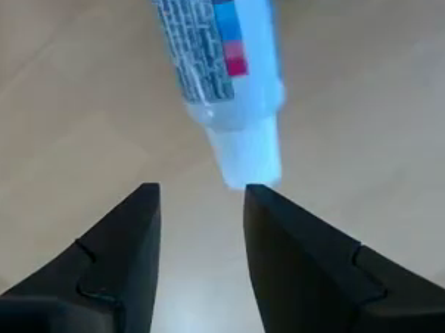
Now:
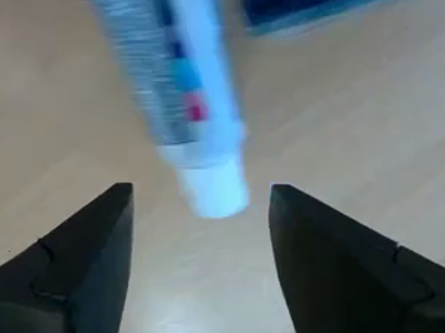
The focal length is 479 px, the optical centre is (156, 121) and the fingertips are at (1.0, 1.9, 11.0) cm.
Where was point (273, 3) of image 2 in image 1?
out of view
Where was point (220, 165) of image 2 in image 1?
[255, 128]
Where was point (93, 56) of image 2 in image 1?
[125, 2]
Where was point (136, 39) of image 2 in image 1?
out of view
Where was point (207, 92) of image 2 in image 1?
[247, 43]
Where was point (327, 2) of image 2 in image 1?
out of view
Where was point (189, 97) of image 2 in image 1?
[227, 48]
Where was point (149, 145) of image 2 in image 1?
[179, 101]
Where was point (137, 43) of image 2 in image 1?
out of view
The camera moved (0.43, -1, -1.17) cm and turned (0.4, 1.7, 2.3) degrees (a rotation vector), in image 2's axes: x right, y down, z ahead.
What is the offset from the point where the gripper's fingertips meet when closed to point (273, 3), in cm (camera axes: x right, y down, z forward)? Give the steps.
Same point in image 1: out of view, so can't triangulate
Depth ~ 11.1 cm
Right of the camera = (x - centre x) * depth / focal length = (273 - 156) * 11.1 / 479 = 2.7 cm
Down from the camera = (y - centre y) * depth / focal length = (3 - 121) * 11.1 / 479 = -2.7 cm
From the fingertips = (right, down, depth) - fingertips = (2.7, -2.7, 11.1) - (1.0, 1.9, 11.0) = (1.7, -4.6, 0.1) cm
Between the fingers? no
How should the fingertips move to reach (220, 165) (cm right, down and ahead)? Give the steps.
Same point in image 1: (255, 128)
Lens distortion: small
With the camera's turn undone = (255, 128) rotated by (-0.4, -1.7, -2.3) degrees = (241, 128)
Shift in y = 128 - 165 = -37 px
Pixels from centre = 128 - 121 = 7 px
Depth = (focal length * move down - pixels from centre * move ahead) / shift = (479 * (-1) - 7 * (-1.17)) / (-37) = (-479 - (-8.19)) / (-37) = -470.81 / (-37) = 12.7 cm
Right of the camera = (x - centre x) * depth / focal length = (220 - 156) * 12.7 / 479 = 1.7 cm
Down from the camera = (y - centre y) * depth / focal length = (165 - 121) * 12.7 / 479 = 1.2 cm
From the fingertips = (right, down, depth) - fingertips = (1.7, 1.2, 12.7) - (1.0, 1.9, 11.0) = (0.7, -0.7, 1.7) cm
Between the fingers? no
